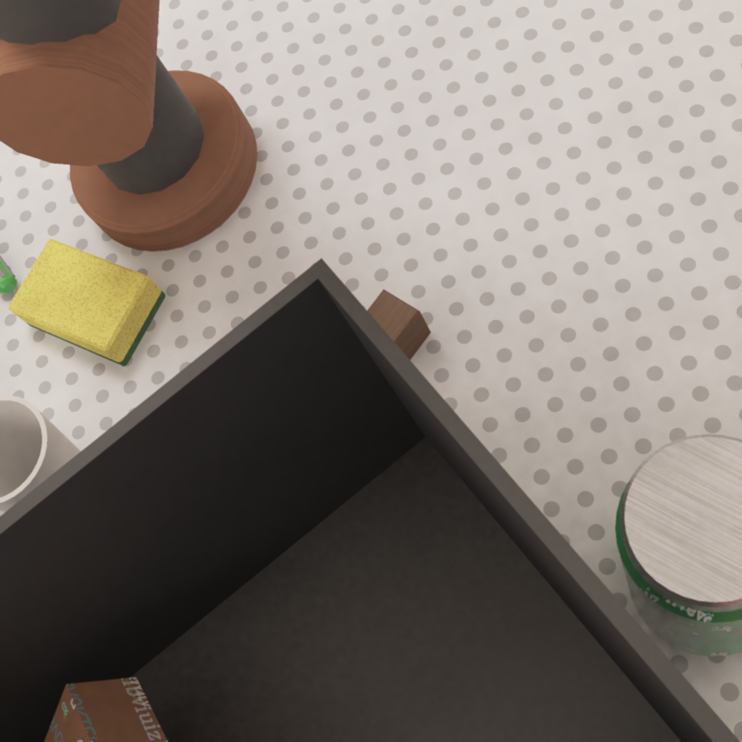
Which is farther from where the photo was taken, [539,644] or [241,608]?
[241,608]

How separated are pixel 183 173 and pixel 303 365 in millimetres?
274

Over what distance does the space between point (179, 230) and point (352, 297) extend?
310 mm

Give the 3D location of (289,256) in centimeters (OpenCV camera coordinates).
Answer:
(-5.4, -7.6, 75.9)

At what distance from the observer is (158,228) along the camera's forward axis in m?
0.756

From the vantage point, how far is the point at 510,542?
2.124 ft

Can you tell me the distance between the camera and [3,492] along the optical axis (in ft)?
2.308

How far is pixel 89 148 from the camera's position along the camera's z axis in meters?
0.685

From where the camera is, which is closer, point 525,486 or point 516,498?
point 516,498

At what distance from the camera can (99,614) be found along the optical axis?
1.946ft

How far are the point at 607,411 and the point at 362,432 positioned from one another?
147mm

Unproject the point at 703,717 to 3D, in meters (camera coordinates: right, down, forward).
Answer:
(0.112, 0.117, 0.387)

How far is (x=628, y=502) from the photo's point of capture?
510 mm

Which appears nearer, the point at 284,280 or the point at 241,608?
the point at 241,608

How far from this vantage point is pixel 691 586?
1.607 feet

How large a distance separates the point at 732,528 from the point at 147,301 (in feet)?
1.364

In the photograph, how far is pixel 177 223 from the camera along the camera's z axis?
0.754 m
